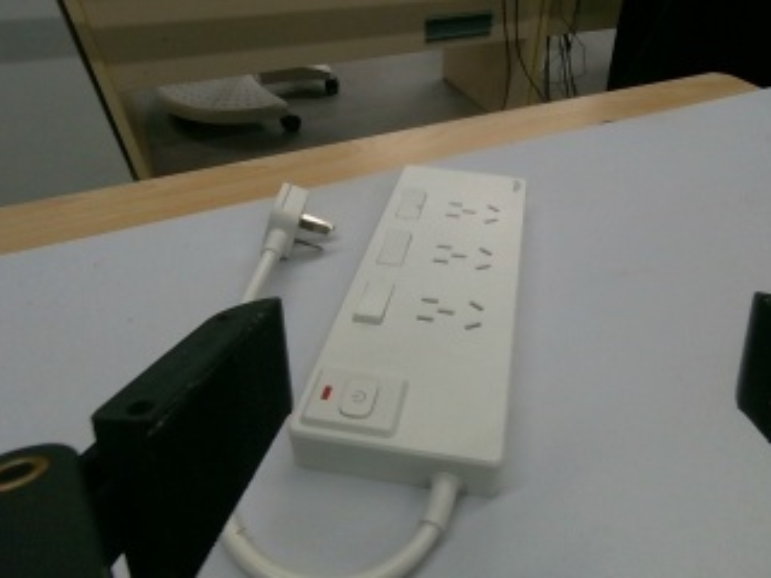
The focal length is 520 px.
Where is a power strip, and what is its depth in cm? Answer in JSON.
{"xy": [398, 420], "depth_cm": 21.0}
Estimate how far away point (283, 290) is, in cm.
29.7
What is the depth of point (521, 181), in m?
0.352
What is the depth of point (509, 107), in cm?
172.9
